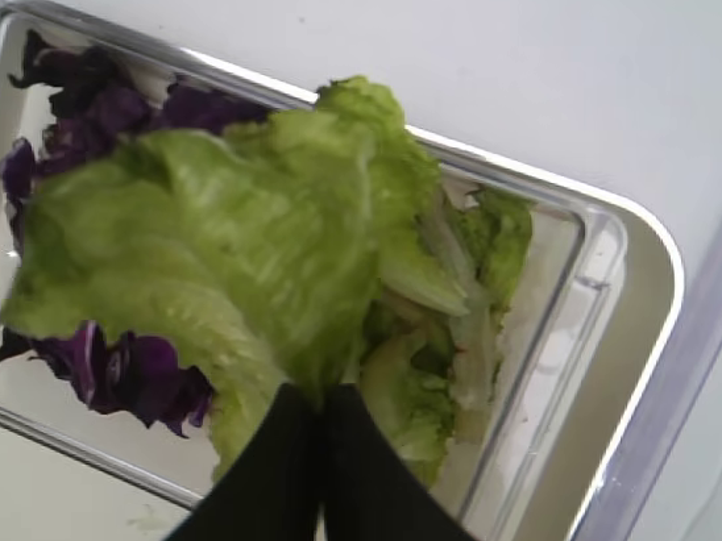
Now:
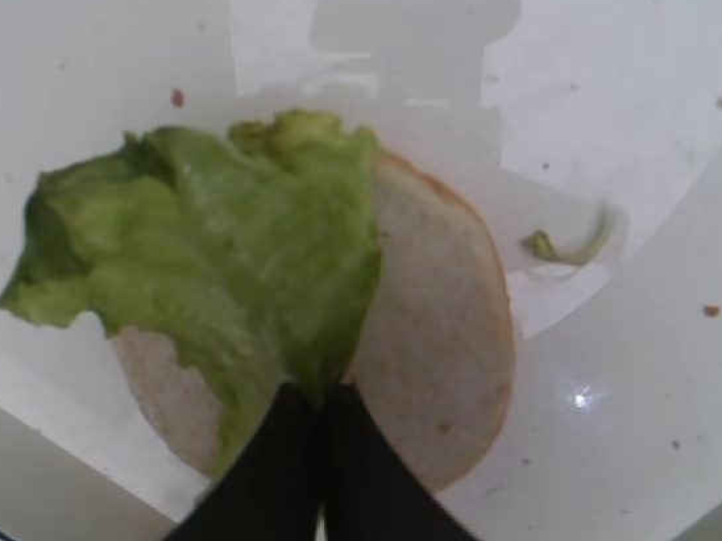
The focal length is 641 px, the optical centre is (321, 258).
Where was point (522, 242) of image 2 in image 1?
out of view
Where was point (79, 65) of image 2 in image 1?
out of view
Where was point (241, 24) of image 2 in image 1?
out of view
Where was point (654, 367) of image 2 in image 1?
out of view
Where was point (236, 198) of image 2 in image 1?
moved
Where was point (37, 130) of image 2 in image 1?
out of view
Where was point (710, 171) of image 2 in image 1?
out of view
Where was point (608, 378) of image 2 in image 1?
out of view
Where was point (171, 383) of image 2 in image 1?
out of view
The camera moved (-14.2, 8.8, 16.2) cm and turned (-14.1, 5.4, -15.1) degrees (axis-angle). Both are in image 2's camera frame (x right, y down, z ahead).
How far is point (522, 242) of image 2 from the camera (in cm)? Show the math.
In image 1: out of view, so can't triangulate
Depth ≈ 13.8 cm
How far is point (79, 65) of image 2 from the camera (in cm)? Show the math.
In image 1: out of view, so can't triangulate
Depth ≈ 13.9 cm
